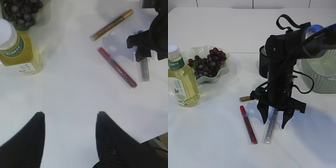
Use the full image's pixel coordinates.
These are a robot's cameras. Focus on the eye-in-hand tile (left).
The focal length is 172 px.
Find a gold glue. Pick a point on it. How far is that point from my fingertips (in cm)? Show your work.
Where the fingertips would meet: pixel (71, 123), depth ≈ 12.0 cm
Gold glue: pixel (111, 24), depth ≈ 43.9 cm
Forward = object depth - fingertip depth = 43.9 - 12.0 = 31.9 cm
Right of the fingertips ≈ 10.9 cm
Down from the fingertips ≈ -16.8 cm
Total distance = √(forward² + right² + down²) = √(31.9² + 10.9² + (-16.8)²) = 37.7 cm
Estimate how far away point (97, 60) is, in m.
0.44
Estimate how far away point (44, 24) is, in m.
0.41
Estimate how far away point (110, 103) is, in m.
0.43
